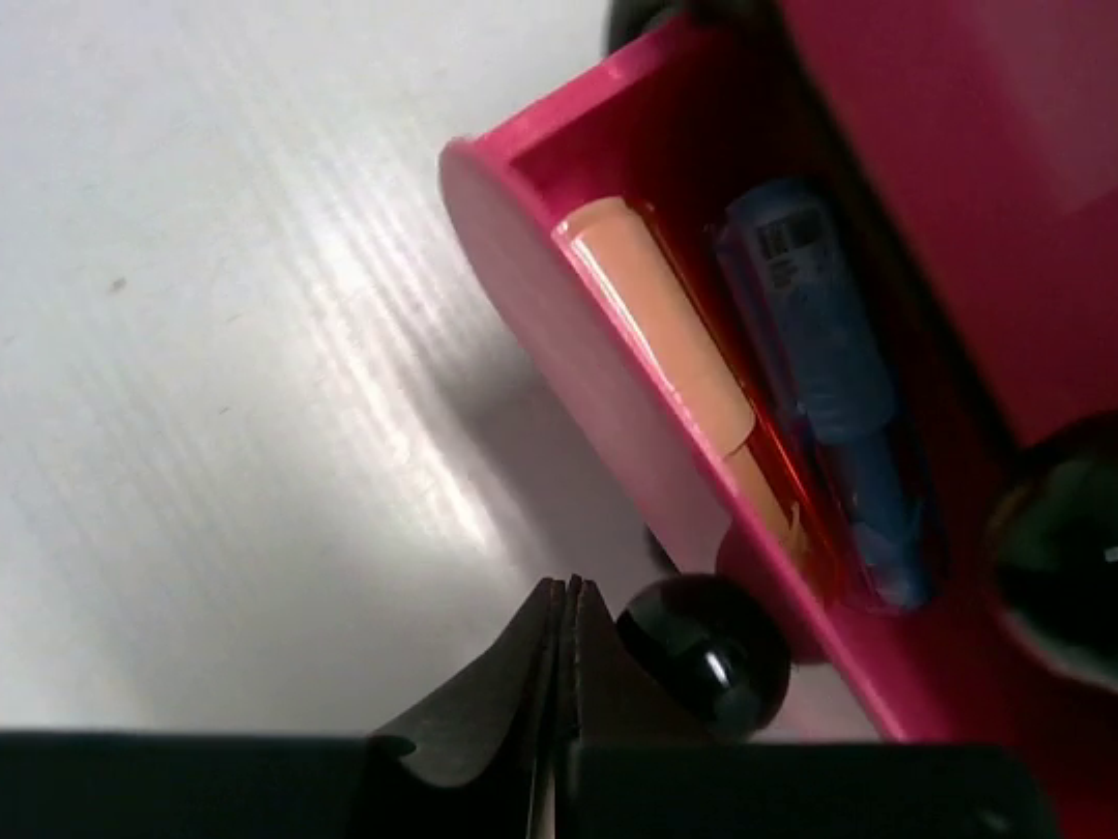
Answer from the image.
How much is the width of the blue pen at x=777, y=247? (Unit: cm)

About 2.0 cm.

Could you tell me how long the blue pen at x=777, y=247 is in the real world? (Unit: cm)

I'd put the blue pen at x=777, y=247 at 7.7 cm.

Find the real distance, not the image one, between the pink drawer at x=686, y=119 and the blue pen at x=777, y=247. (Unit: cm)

approx 2.9 cm

